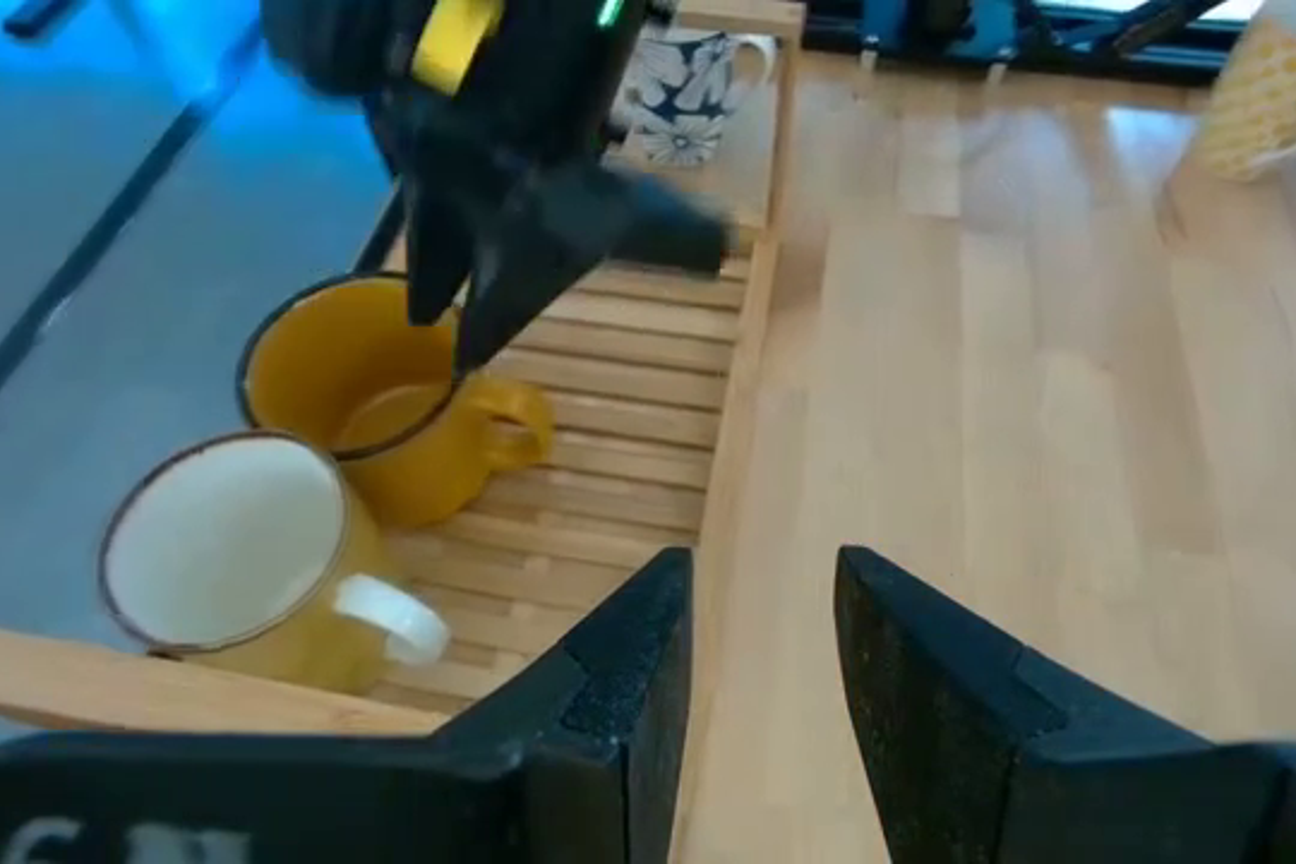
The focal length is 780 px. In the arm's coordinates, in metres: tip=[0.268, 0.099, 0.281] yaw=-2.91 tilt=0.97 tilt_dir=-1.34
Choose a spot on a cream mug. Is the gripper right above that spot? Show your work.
Cream mug: at (229, 553)
Spot straight below the gripper: (722, 862)
Error right in the image: about -0.192 m
Error up in the image: about 0.093 m
Image right, in the arm's axes = (cos(yaw), sin(yaw)) = (cos(-2.91), sin(-2.91)) = (-0.973, -0.230)
Image up, in the arm's axes = (-sin(yaw), cos(yaw)) = (0.230, -0.973)
Move = error right * image right + error up * image up = -0.192 * (-0.973, -0.230) + 0.093 * (0.230, -0.973) = (0.208, -0.046) m
Target = tip + move = (0.268, 0.099) + (0.208, -0.046) = (0.476, 0.053) m
Length of the move = sqrt(0.208^2 + (-0.046)^2) = 0.213 m
Lined up (within 0.02 m)? 0.213 >= 0.02, so no
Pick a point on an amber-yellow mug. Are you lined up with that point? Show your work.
Amber-yellow mug: at (370, 411)
Spot straight below the gripper: (722, 862)
Error right in the image: about -0.189 m
Error up in the image: about 0.217 m
Image right, in the arm's axes = (cos(yaw), sin(yaw)) = (cos(-2.91), sin(-2.91)) = (-0.973, -0.230)
Image up, in the arm's axes = (-sin(yaw), cos(yaw)) = (0.230, -0.973)
Move = error right * image right + error up * image up = -0.189 * (-0.973, -0.230) + 0.217 * (0.230, -0.973) = (0.234, -0.168) m
Target = tip + move = (0.268, 0.099) + (0.234, -0.168) = (0.502, -0.069) m
Length of the move = sqrt(0.234^2 + (-0.168)^2) = 0.288 m
Lined up (within 0.02 m)? 0.288 >= 0.02, so no
